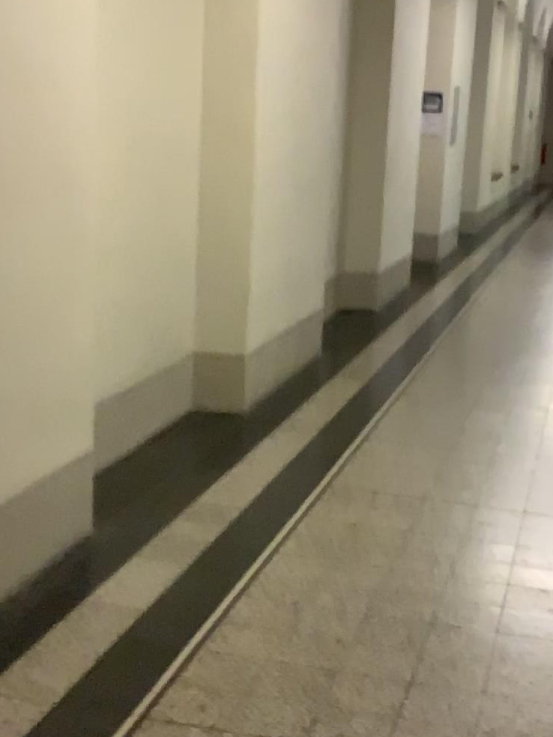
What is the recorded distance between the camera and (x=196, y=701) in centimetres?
313

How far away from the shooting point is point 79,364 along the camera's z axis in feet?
13.7

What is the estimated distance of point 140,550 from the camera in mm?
4207

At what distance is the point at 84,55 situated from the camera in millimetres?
3976

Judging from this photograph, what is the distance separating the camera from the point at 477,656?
345 cm

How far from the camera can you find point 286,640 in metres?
3.53

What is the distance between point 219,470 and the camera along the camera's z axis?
198 inches

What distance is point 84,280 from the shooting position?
430 cm

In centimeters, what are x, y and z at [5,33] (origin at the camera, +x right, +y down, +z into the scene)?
(-74, -92, 338)

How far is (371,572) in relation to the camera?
13.3 feet
